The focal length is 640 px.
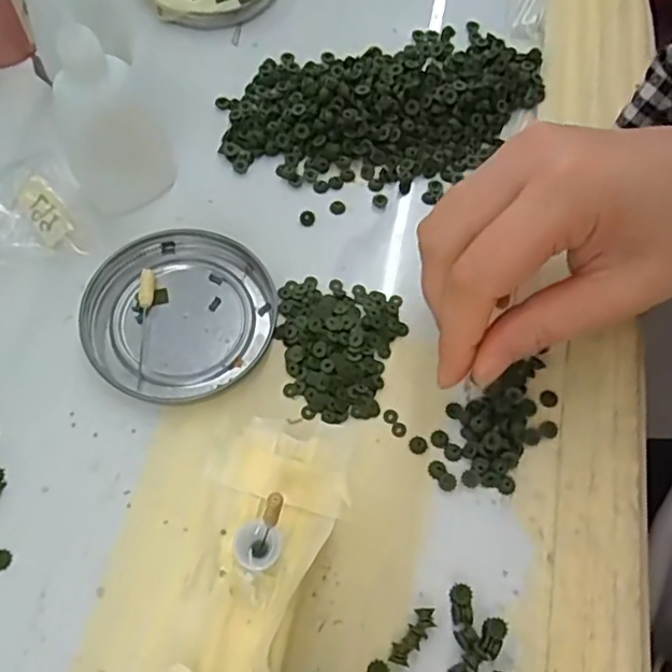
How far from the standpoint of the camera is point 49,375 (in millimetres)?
260

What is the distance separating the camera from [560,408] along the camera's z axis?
263 millimetres

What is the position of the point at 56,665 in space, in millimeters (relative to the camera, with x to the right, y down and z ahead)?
(-96, 113, 215)

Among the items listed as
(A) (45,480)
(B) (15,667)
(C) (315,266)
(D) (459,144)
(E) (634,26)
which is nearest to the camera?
(B) (15,667)

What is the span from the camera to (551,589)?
232 mm

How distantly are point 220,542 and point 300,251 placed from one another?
5.45 inches

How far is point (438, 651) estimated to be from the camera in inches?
8.65

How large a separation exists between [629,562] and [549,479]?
4.0 centimetres

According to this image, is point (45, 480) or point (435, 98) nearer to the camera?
point (45, 480)

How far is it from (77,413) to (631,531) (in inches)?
8.70

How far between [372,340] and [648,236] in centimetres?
11.2

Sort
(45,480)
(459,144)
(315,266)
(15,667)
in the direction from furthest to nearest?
(459,144)
(315,266)
(45,480)
(15,667)

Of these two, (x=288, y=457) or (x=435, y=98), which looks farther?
(x=435, y=98)

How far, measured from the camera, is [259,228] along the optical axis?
0.295 metres

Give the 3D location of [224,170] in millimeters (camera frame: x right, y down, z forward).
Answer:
(-54, -80, 309)

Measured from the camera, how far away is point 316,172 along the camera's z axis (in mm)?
309

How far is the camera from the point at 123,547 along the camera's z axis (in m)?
0.233

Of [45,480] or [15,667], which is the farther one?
[45,480]

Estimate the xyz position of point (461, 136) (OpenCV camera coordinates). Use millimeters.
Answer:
(62, -99, 319)

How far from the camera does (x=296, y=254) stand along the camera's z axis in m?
0.290

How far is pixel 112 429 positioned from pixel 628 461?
0.677 feet

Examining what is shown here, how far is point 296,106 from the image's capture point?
31.6 cm

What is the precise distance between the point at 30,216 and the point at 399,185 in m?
0.169
